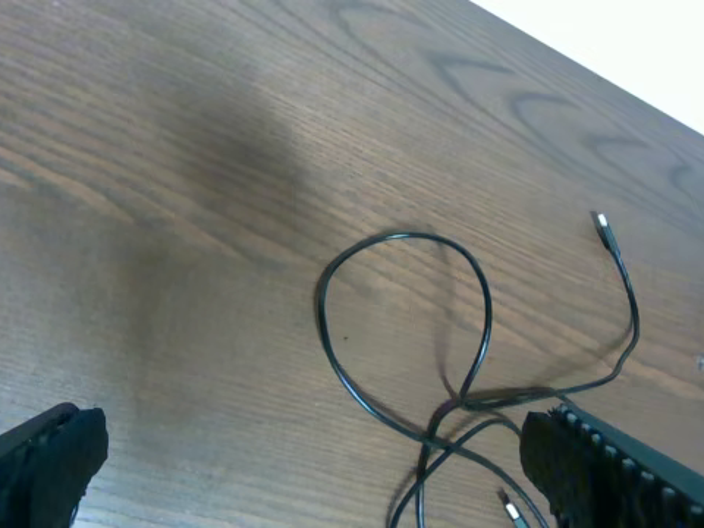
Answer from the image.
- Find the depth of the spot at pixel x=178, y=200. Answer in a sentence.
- Seen from the camera, the spot at pixel x=178, y=200 lies at a depth of 312 mm.
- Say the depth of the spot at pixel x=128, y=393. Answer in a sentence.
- From where the picture was taken, the spot at pixel x=128, y=393 is about 269 mm away.
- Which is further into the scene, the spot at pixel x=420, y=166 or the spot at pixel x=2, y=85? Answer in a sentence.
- Between the spot at pixel x=420, y=166 and the spot at pixel x=2, y=85, the more distant from the lens is the spot at pixel x=420, y=166.
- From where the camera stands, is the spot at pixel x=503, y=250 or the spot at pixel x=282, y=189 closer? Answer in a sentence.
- Depth-wise, of the spot at pixel x=503, y=250 and the spot at pixel x=282, y=189, the nearer is the spot at pixel x=282, y=189.
